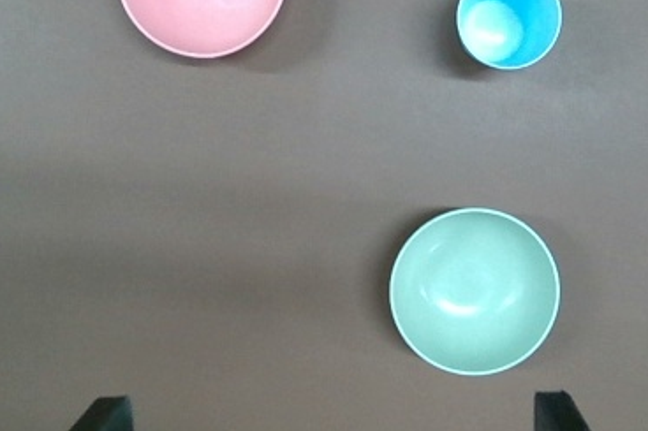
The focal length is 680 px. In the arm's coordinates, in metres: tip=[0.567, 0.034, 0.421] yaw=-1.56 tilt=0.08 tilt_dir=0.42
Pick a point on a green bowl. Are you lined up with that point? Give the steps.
Green bowl: at (476, 284)
Where the gripper would land: (380, 202)
Gap right in the picture ≈ 0.081 m
Gap up in the picture ≈ -0.070 m
Picture right, in the arm's axes = (cos(yaw), sin(yaw)) = (cos(-1.56), sin(-1.56)) = (0.011, -1.000)
Picture up, in the arm's axes = (-sin(yaw), cos(yaw)) = (1.000, 0.011)
Move = gap right * picture right + gap up * picture up = 0.081 * (0.011, -1.000) + (-0.070) * (1.000, 0.011) = (-0.069, -0.082) m
Target = tip + move = (0.567, 0.034) + (-0.069, -0.082) = (0.498, -0.048) m
Distance to move = sqrt((-0.069)^2 + (-0.082)^2) = 0.107 m
Lined up (within 0.02 m)? 0.107 >= 0.02, so no
